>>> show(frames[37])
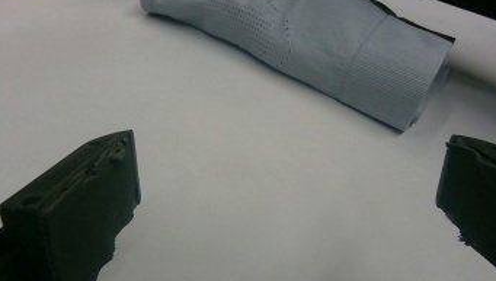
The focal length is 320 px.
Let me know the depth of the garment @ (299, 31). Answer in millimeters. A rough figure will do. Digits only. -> 252
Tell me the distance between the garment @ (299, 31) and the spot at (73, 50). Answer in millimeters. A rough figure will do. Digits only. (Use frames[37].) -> 185
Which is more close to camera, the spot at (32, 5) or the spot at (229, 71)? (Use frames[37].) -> spot at (229, 71)
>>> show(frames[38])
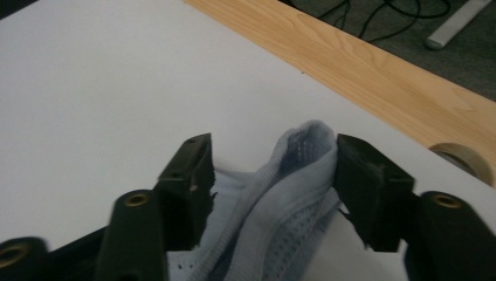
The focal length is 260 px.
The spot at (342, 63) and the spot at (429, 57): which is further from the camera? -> spot at (429, 57)
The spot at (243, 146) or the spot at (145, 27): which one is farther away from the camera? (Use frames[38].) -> spot at (145, 27)
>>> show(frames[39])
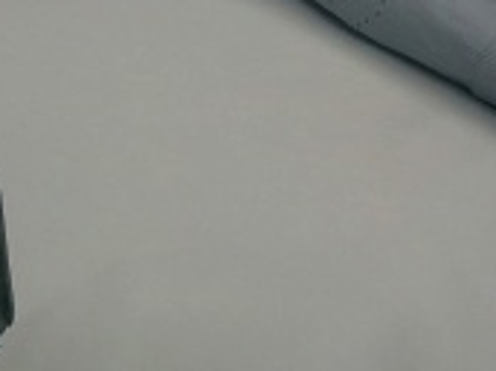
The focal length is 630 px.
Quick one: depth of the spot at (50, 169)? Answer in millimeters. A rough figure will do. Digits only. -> 205
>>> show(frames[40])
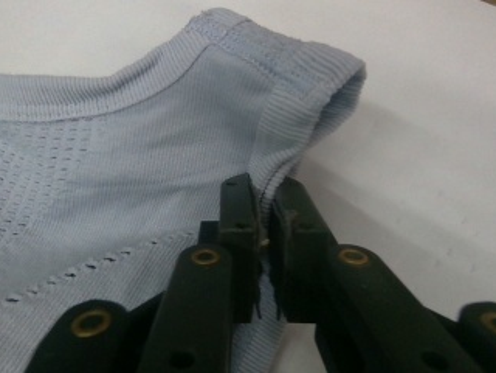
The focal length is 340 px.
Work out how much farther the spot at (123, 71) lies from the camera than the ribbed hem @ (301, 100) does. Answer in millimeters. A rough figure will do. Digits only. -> 26
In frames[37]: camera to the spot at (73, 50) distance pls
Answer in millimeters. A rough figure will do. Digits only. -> 261
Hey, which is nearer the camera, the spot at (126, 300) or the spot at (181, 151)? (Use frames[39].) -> spot at (126, 300)
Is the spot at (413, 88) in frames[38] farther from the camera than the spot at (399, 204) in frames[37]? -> Yes
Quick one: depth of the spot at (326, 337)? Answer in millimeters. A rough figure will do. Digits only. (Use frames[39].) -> 172
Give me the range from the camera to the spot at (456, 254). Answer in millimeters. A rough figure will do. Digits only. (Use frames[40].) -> 112
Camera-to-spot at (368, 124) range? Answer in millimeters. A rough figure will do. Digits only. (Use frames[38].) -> 217
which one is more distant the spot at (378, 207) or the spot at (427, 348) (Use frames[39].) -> spot at (378, 207)
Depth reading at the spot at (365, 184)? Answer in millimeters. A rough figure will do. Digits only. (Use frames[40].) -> 120
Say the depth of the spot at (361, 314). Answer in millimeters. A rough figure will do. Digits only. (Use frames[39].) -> 179
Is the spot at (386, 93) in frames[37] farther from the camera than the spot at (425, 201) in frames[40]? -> Yes
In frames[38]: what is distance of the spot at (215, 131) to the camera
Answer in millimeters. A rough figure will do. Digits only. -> 230
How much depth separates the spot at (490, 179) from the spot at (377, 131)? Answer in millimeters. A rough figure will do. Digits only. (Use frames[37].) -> 158
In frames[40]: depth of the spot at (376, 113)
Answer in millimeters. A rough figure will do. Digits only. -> 129
